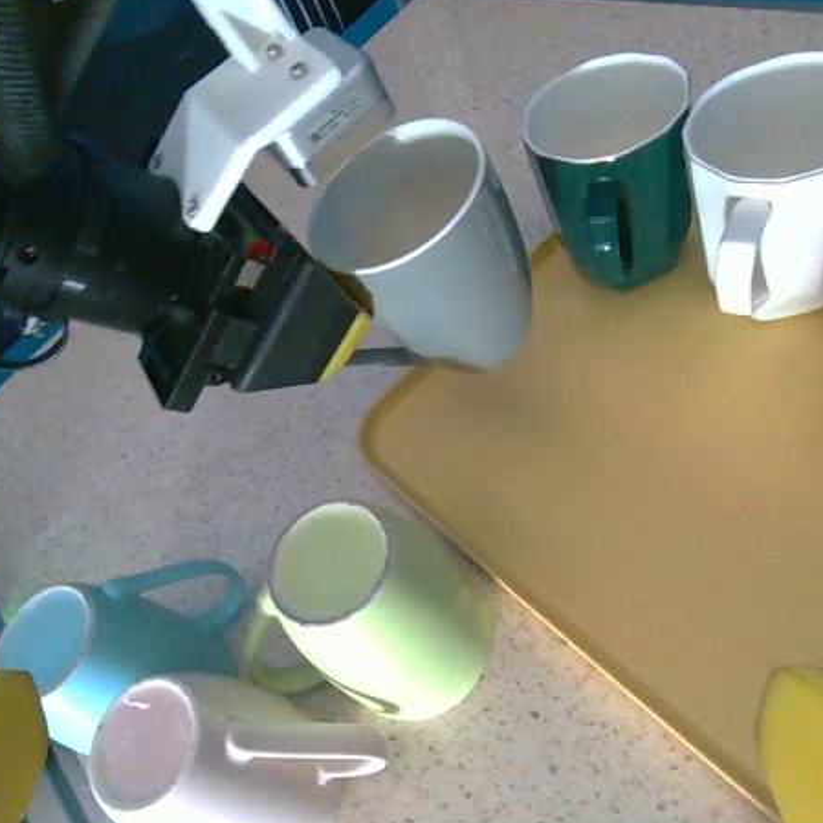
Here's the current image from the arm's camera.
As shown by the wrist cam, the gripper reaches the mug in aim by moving up.
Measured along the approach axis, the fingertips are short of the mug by 20.7 centimetres.
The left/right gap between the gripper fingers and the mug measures 1.4 centimetres right.
